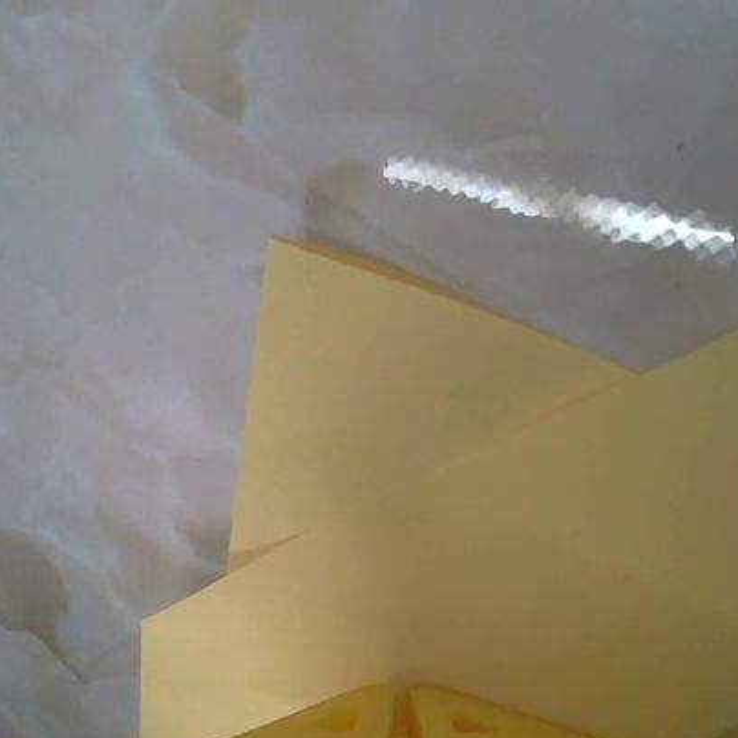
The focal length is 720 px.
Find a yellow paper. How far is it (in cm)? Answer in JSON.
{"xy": [658, 561], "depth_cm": 6.9}
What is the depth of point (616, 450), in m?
0.068
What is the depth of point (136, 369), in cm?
10.3
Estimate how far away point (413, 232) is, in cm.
7.4
